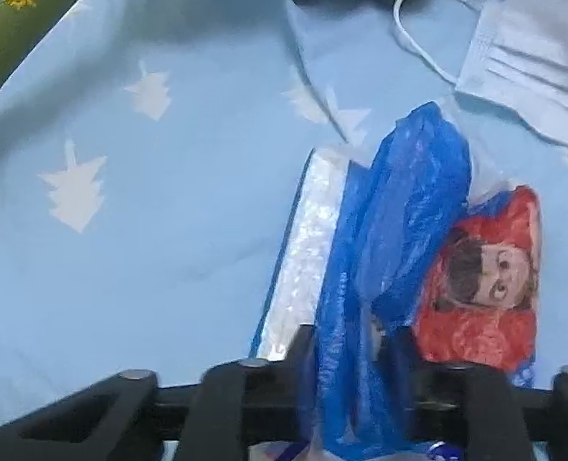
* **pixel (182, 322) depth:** 18.7 cm.
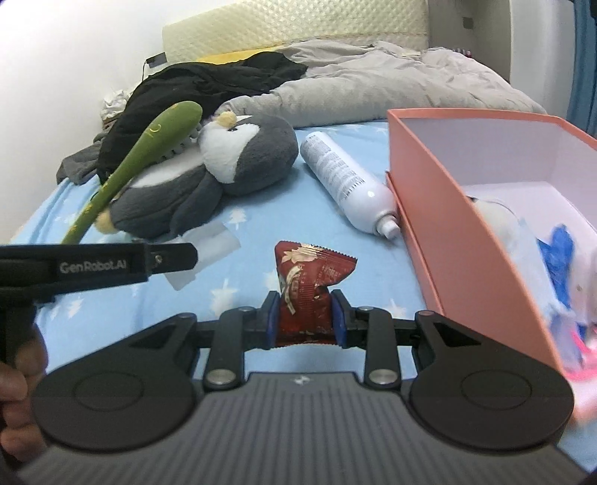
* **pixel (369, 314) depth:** 9.5 cm.
